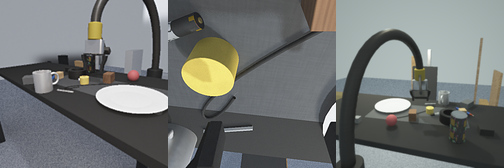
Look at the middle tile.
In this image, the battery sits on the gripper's left.
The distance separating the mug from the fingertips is 7.6 inches.
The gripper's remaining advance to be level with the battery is 2.4 inches.
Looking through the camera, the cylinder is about 5.5 inches away.
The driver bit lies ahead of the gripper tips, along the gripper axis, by 3.2 inches.
